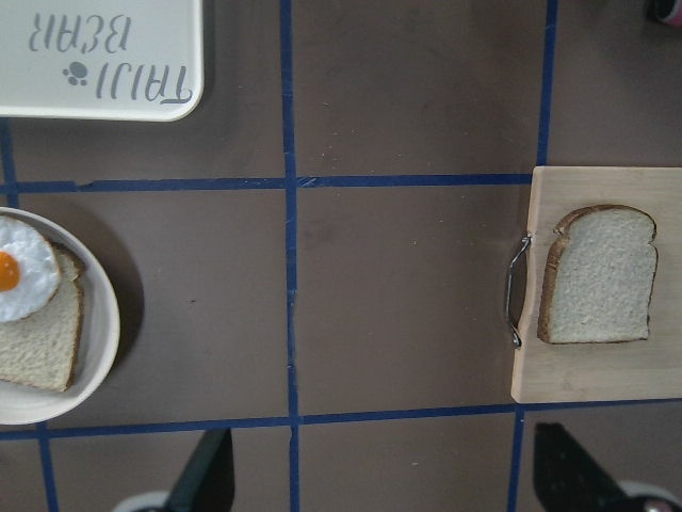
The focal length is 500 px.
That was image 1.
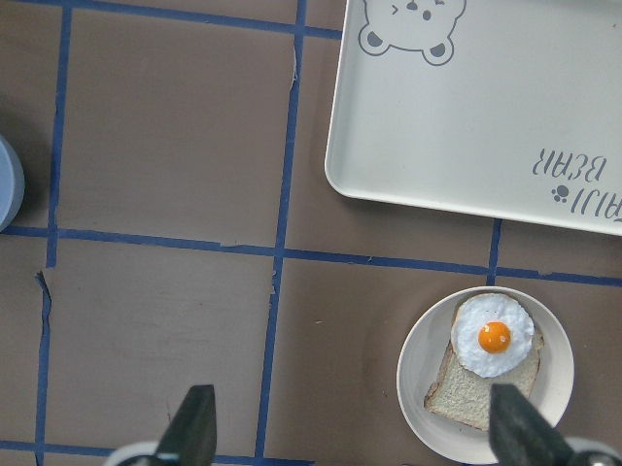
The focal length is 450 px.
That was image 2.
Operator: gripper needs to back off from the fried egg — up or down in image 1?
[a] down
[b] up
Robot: a
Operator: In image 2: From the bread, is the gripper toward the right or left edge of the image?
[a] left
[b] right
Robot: a
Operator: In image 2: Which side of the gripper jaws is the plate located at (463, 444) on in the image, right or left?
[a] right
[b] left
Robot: a
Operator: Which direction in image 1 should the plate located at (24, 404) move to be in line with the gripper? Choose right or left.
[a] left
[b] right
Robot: b
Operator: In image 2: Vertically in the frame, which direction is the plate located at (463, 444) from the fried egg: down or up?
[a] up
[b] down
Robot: b
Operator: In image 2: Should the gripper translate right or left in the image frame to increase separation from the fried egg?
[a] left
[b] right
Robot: a
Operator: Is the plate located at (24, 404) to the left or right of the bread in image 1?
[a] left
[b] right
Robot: a
